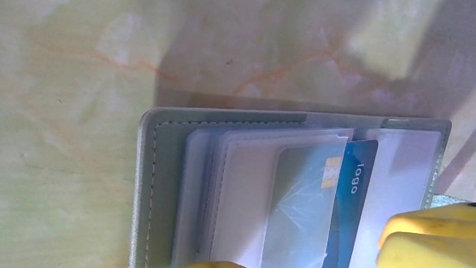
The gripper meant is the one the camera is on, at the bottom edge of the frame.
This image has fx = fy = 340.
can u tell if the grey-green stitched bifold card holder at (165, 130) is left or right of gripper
left
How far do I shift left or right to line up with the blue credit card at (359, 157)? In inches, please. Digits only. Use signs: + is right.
2.1
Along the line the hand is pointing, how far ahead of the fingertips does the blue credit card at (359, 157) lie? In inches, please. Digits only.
1.6
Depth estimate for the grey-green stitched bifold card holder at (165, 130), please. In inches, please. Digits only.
3.2
